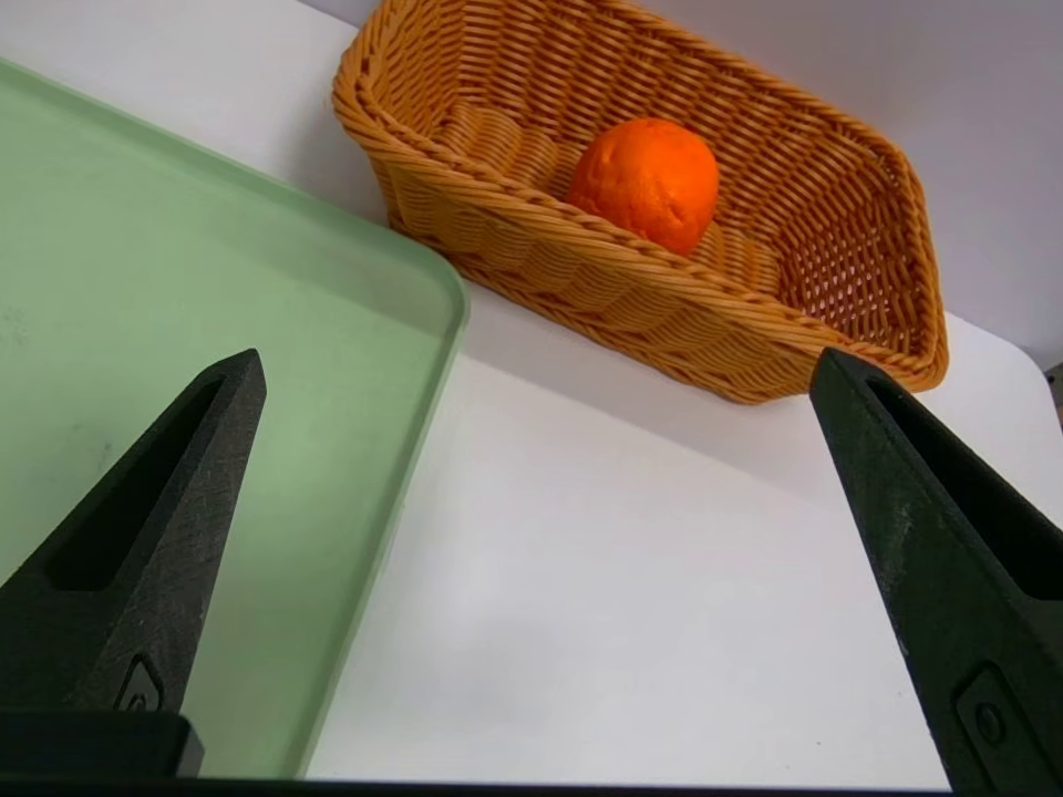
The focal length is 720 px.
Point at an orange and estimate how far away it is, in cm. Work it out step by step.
Location: (647, 169)
Edge pixels: (588, 148), (714, 206)
Size in pixels = √((714 − 588)² + (206 − 148)²) = 139 px
Physical size ≈ 6.6 cm
Depth = focal length × physical size ÷ size in pixels = 720 × 6.6 ÷ 139 = 34.2 cm
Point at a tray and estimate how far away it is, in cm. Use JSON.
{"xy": [27, 256], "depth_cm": 29.4}
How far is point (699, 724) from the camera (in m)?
0.285
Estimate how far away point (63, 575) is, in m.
0.076
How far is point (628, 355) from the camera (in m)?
0.376
